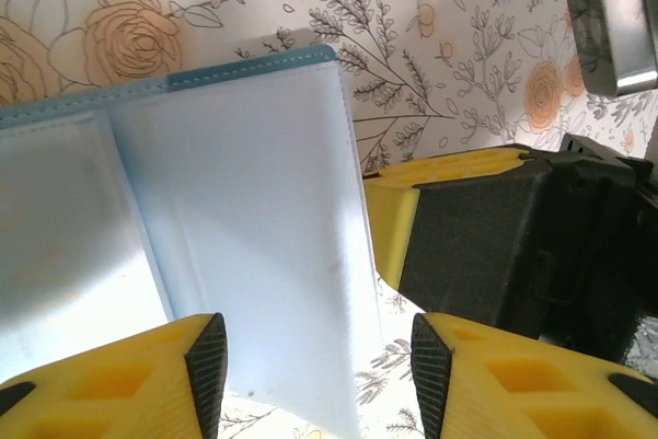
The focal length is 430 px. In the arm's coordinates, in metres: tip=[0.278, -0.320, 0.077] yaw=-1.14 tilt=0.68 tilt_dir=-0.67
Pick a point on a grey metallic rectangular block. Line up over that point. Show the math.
Grey metallic rectangular block: pixel (614, 18)
Spot straight below the gripper: (220, 263)
Error right in the image ≈ 0.081 m
Error up in the image ≈ 0.071 m
Image right, in the arm's axes = (cos(yaw), sin(yaw)) = (cos(-1.14), sin(-1.14)) = (0.418, -0.909)
Image up, in the arm's axes = (-sin(yaw), cos(yaw)) = (0.909, 0.418)
Move = error right × image right + error up × image up = 0.081 × (0.418, -0.909) + 0.071 × (0.909, 0.418) = (0.098, -0.044) m
New position = tip + move = (0.278, -0.320) + (0.098, -0.044) = (0.376, -0.364) m
Length of the move = √(0.098² + (-0.044)²) = 0.107 m
Lined up before moving (within 0.02 m)? 0.107 ≥ 0.02, so no
